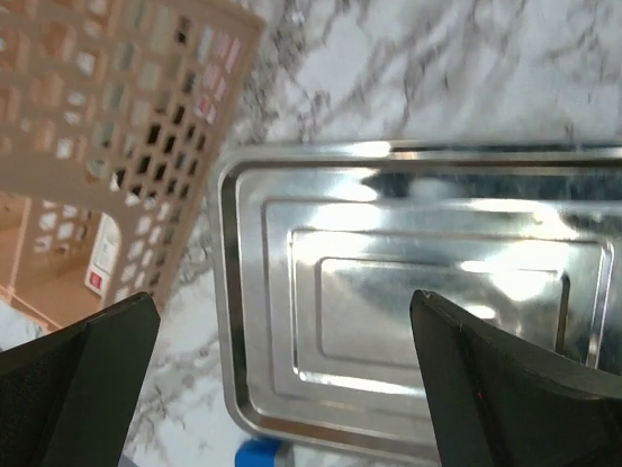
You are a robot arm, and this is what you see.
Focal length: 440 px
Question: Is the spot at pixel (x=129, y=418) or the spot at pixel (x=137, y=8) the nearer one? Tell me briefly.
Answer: The spot at pixel (x=129, y=418) is in front.

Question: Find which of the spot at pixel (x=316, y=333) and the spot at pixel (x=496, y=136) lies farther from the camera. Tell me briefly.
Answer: The spot at pixel (x=316, y=333) is further.

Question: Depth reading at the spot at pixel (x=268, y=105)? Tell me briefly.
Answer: Close to 0.333 m.

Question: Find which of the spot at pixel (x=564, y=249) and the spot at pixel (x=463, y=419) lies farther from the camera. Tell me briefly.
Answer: I'd go with the spot at pixel (x=564, y=249).

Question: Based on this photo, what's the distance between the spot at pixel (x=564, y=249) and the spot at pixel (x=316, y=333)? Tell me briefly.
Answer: Around 0.191 m.

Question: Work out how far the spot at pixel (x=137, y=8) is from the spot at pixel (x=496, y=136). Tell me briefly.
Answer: It comes to 0.224 m.

